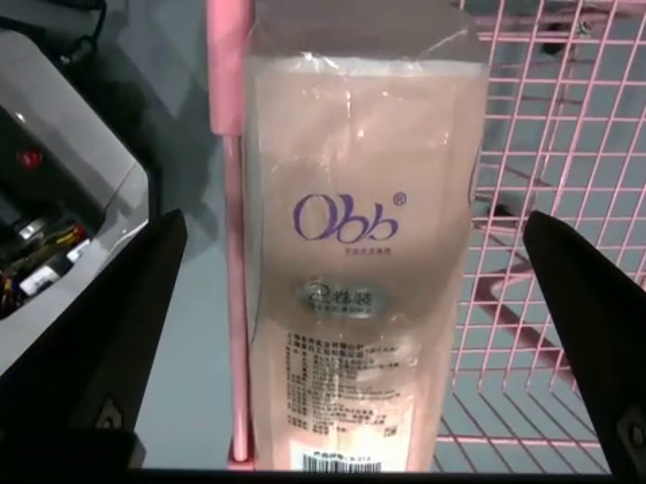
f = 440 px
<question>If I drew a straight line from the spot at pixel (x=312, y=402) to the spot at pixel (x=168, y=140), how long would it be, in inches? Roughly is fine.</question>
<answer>I get 26 inches.</answer>
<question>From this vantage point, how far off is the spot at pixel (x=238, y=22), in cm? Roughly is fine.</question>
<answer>Around 15 centimeters.</answer>
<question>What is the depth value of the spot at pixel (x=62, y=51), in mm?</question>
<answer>The depth is 576 millimeters.</answer>
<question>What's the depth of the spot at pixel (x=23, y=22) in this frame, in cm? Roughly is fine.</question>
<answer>58 centimeters, roughly.</answer>
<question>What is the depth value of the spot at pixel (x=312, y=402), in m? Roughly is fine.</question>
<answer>It's about 0.15 meters away.</answer>
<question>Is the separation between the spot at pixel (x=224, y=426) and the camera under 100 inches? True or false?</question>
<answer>True</answer>
